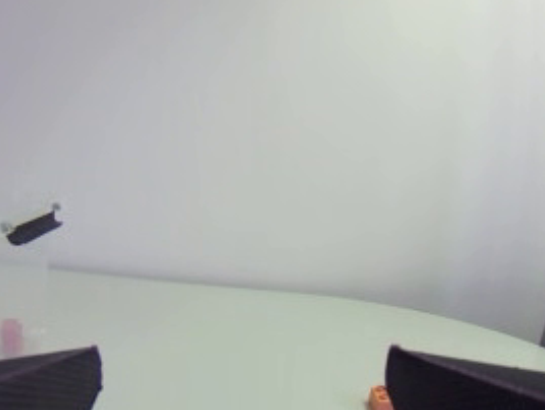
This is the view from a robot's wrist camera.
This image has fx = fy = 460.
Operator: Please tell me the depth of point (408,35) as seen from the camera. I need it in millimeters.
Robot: Approximately 780 millimeters
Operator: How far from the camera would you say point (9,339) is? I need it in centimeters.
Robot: Approximately 39 centimeters
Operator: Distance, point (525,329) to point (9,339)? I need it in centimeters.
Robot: Approximately 96 centimeters
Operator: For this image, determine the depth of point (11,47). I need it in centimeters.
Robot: Approximately 72 centimeters
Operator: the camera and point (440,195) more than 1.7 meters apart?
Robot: Nope
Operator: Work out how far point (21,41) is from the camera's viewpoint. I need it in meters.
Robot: Approximately 0.72 meters
